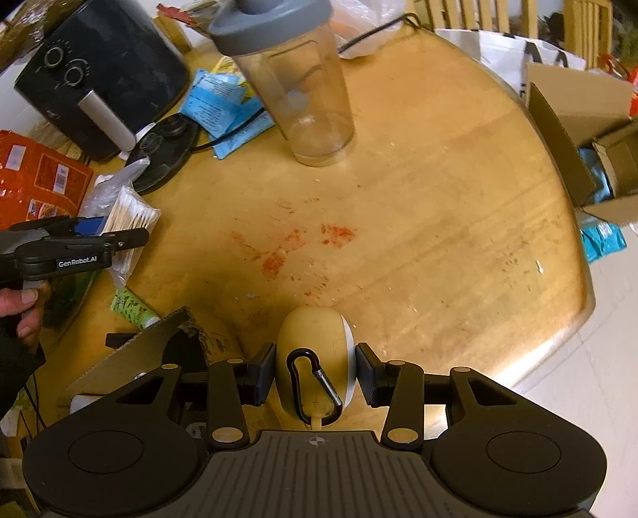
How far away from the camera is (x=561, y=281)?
0.638 ft

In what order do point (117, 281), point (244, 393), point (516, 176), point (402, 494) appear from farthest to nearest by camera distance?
point (117, 281)
point (516, 176)
point (244, 393)
point (402, 494)

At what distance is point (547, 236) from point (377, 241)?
163mm

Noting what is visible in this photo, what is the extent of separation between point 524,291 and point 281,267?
0.216 m

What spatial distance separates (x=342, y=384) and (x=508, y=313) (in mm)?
167

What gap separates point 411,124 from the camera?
0.282 meters

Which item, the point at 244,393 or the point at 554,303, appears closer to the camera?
the point at 244,393

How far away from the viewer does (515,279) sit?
8.21 inches

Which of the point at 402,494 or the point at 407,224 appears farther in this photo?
the point at 407,224

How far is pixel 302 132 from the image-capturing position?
0.246 m

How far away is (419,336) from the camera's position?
220 mm

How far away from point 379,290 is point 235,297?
13.2 cm

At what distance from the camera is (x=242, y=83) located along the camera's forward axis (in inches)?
13.25

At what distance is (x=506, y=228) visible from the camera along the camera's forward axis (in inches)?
8.78

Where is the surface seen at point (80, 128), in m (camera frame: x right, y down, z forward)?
(-0.414, -0.264, 0.352)

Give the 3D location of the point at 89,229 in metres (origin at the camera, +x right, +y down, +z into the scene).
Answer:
(-0.248, -0.054, 0.255)

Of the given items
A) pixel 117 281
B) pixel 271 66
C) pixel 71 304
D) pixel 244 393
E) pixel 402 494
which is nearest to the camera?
pixel 402 494

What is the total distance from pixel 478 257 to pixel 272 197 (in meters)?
0.206

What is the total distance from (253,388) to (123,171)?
376 millimetres

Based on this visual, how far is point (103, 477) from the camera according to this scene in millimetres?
34

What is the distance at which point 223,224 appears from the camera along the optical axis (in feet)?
1.005

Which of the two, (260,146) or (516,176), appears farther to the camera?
(260,146)

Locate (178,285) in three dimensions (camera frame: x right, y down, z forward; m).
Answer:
(-0.148, 0.008, 0.300)
